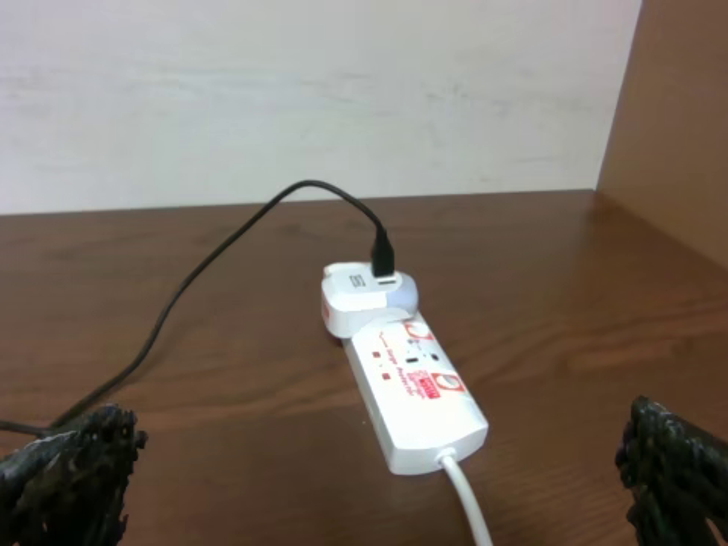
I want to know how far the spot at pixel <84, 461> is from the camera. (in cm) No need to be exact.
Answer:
Around 8 cm.
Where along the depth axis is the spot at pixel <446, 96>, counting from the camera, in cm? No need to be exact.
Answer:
Around 60 cm.
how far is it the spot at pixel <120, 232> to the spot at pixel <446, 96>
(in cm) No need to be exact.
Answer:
Around 41 cm.
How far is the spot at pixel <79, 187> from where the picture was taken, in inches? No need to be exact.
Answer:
Around 21 in.
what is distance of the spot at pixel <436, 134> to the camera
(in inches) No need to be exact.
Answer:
Around 24 in.
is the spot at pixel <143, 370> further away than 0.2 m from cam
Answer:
Yes.
